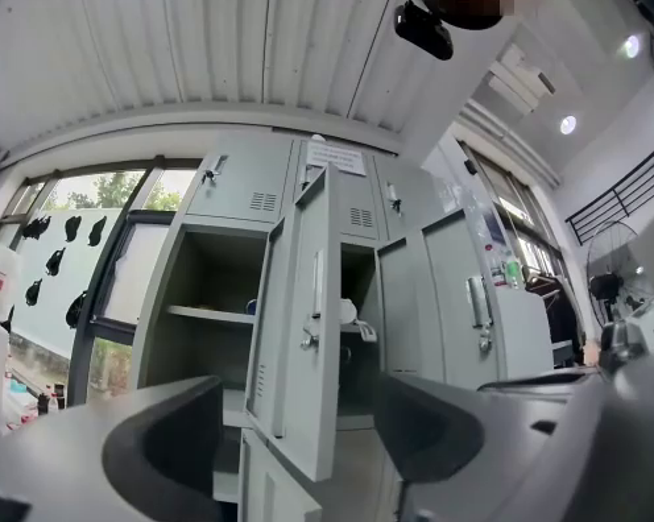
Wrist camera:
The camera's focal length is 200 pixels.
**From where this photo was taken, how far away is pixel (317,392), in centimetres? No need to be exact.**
17

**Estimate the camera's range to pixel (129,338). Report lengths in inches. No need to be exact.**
30

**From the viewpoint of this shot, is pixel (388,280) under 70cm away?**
Yes.

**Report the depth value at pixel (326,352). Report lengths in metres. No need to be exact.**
0.18

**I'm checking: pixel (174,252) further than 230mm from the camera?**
Yes.

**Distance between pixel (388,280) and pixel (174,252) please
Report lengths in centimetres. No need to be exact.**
55

